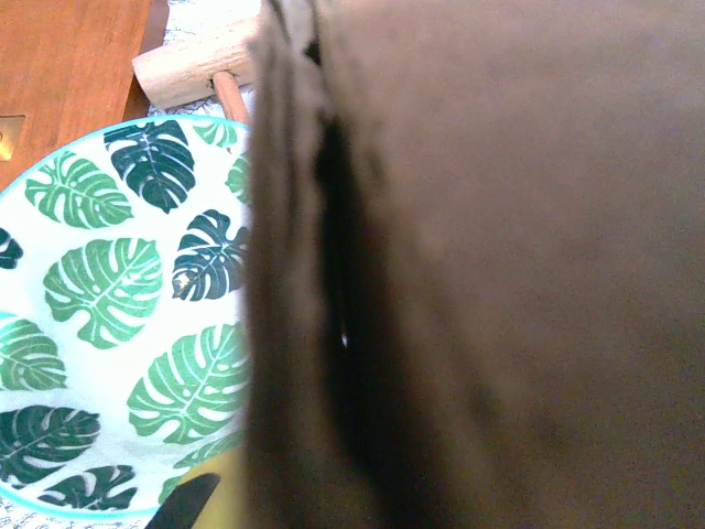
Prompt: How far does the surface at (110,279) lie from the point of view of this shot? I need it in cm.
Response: Depth: 16.8cm.

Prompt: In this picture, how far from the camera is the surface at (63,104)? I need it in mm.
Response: Around 200mm.

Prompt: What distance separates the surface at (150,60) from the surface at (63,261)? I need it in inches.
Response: It comes to 4.1in.

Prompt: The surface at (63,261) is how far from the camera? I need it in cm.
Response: Roughly 15.5cm.

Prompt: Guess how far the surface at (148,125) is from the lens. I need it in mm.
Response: I'd estimate 153mm.

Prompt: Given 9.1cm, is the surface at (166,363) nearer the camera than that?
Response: No.

